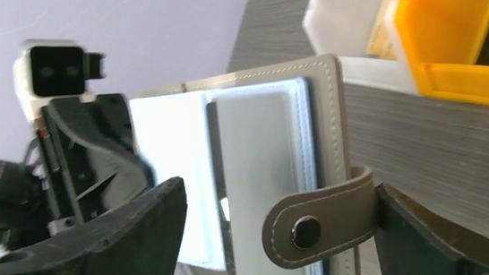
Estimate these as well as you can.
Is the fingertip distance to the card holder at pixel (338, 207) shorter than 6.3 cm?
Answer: Yes.
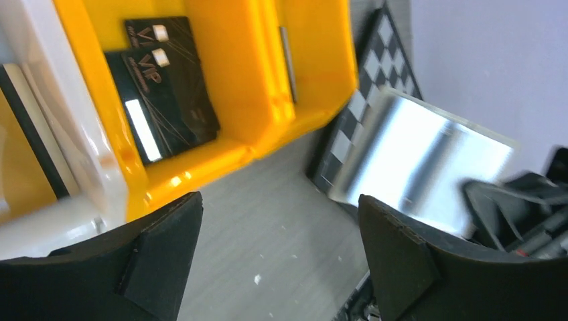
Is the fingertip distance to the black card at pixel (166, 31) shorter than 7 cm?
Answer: No.
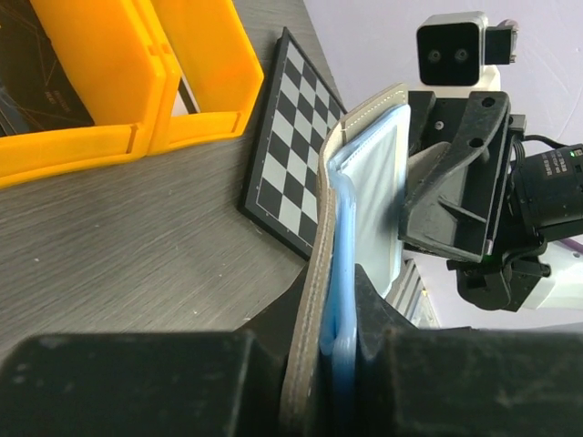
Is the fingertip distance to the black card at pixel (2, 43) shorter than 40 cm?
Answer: Yes.
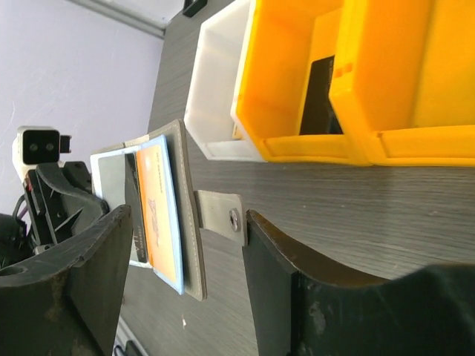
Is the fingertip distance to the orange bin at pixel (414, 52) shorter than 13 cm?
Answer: No.
